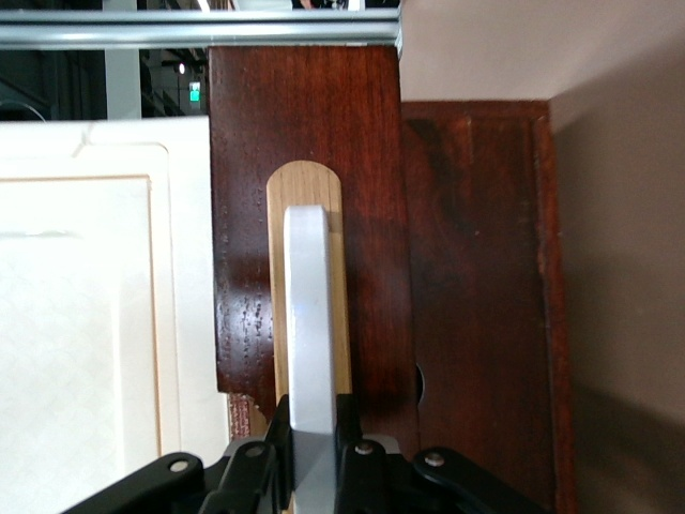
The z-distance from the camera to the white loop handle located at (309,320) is 134 millimetres.
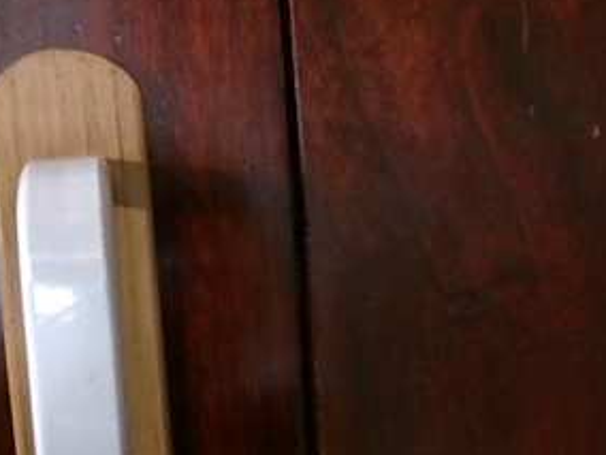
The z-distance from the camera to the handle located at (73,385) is 120 millimetres.
